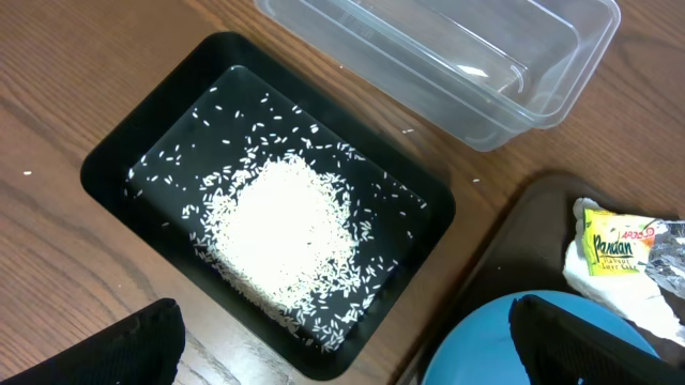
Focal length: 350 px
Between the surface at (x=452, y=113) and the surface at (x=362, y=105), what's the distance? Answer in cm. Approximately 8.9 cm
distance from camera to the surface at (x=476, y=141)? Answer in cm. Approximately 32.9 cm
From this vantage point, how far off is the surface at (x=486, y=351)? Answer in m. Approximately 0.295 m
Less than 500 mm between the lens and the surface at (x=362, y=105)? Yes
